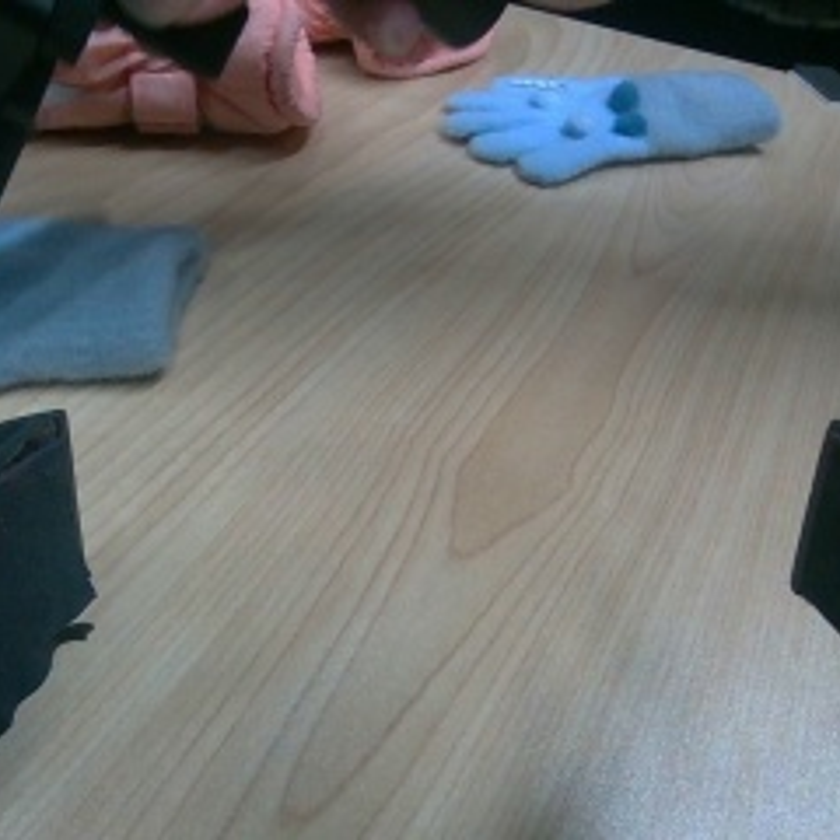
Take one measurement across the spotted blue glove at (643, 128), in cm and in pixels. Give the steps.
True size ≈ 13.6 cm
Endpoints: (446, 133), (778, 125)
Size in the image = √((778 − 446)² + (133 − 125)²) = 332 px
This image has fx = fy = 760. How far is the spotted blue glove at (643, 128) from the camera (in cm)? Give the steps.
Distance = focal length × true size / size in the image = 760 × 13.6 / 332 = 31.1 cm
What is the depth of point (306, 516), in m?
0.157
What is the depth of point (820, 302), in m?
0.234
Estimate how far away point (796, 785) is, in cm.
12.4
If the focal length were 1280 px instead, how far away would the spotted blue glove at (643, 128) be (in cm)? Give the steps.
Distance = focal length × true size / size in the image = 1280 × 13.6 / 332 = 52.4 cm
